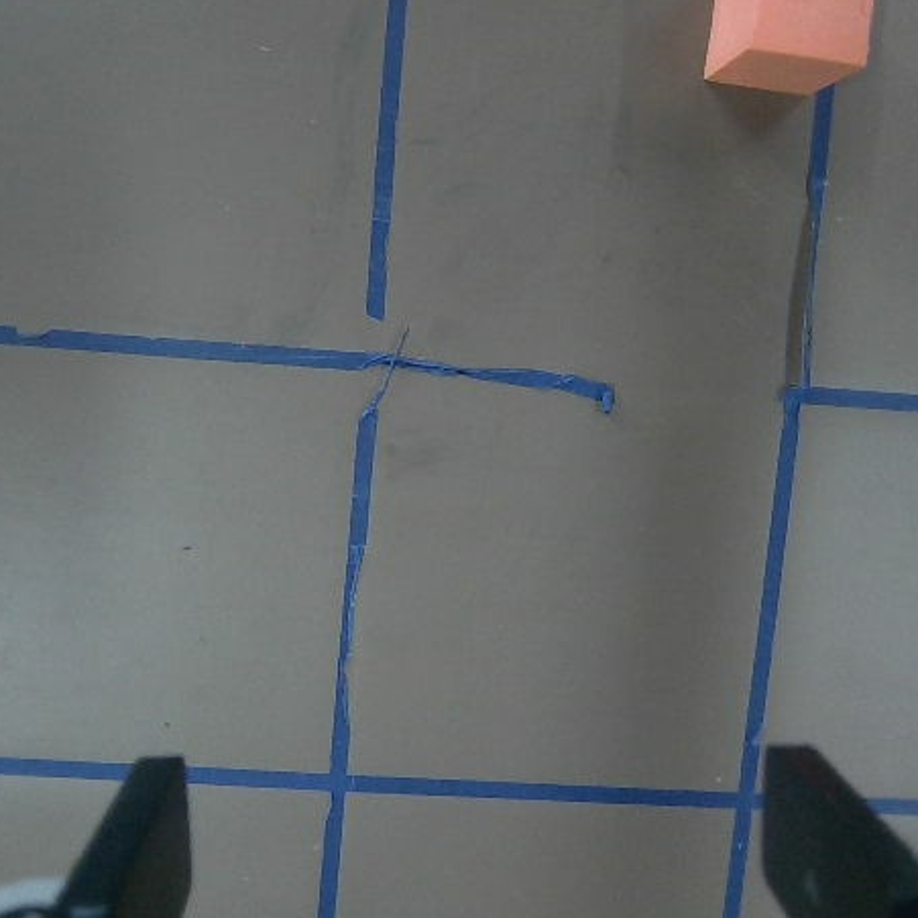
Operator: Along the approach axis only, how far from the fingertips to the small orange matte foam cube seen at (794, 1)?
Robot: About 32.2 cm.
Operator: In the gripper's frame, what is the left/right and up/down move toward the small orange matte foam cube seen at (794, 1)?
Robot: 17.6 cm to the right; 23.4 cm up.
